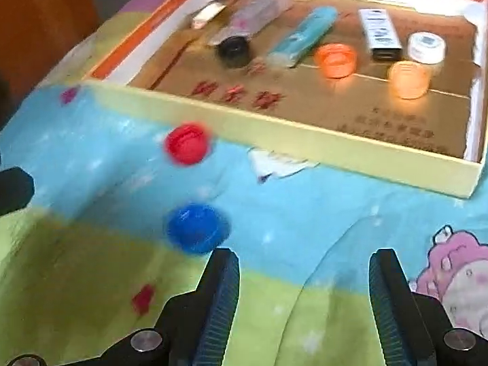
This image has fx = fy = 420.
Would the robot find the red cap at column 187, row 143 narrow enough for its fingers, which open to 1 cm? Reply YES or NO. NO
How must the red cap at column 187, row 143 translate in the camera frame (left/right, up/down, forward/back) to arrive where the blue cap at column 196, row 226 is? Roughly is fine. right by 2 cm, down by 5 cm and back by 4 cm
